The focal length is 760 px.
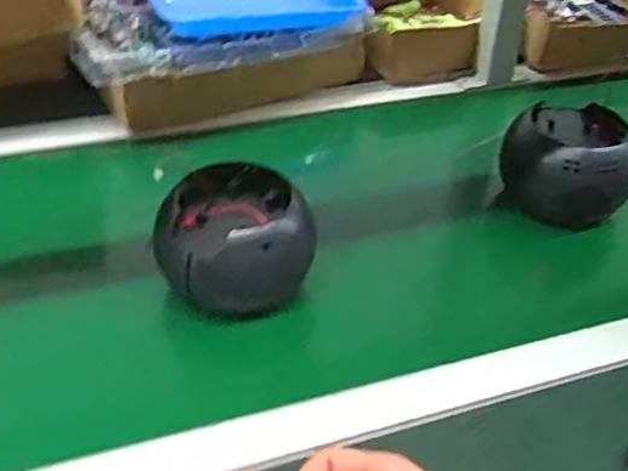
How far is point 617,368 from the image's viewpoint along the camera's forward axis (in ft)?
2.012

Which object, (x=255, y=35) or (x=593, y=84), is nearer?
(x=255, y=35)

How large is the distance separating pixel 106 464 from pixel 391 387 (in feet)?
0.705

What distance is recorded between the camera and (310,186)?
997 millimetres

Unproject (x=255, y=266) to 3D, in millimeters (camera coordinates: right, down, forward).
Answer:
(-47, 25, 613)

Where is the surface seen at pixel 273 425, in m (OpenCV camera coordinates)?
(-0.029, 0.137, 0.552)

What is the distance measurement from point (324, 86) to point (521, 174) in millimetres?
305

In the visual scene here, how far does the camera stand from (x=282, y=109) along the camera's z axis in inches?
37.22

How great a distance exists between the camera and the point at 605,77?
1049 millimetres

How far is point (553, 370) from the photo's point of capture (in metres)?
0.610

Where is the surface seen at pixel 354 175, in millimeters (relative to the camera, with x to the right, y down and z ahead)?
(53, -79, 1000)

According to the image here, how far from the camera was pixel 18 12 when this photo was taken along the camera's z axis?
0.772 meters

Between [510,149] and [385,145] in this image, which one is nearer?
[510,149]

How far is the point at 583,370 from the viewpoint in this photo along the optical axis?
606 millimetres

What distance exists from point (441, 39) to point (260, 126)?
0.288 meters

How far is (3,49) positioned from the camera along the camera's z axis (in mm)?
805

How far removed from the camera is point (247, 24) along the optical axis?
877mm

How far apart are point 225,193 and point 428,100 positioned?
440mm

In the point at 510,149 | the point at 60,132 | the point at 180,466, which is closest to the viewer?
the point at 180,466

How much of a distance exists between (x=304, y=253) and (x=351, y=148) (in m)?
0.378

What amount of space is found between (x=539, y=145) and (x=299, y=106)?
346 millimetres

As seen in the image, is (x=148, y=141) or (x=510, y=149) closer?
(x=510, y=149)

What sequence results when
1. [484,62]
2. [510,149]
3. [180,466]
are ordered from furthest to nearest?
[484,62] > [510,149] > [180,466]
